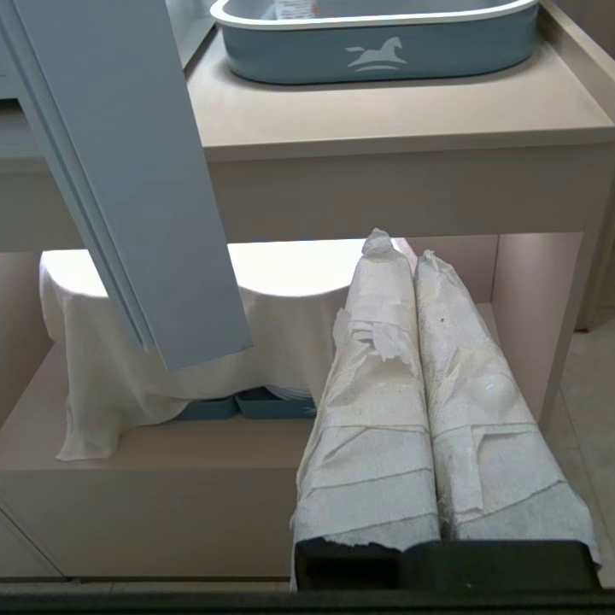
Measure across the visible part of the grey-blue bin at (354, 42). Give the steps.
True size: about 31.1 cm
Opposite edges: (225, 42), (534, 42)
Size in the image = 534 - 225 = 309 px
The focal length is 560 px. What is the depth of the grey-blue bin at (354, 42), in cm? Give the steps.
Distance from the camera = focal length * true size / size in the image = 560 * 31.1 / 309 = 56.4 cm
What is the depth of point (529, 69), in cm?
55.2
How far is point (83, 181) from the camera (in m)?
0.185
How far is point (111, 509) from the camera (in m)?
0.882
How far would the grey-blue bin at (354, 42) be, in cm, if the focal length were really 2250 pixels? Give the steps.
Distance from the camera = focal length * true size / size in the image = 2250 * 31.1 / 309 = 226.5 cm
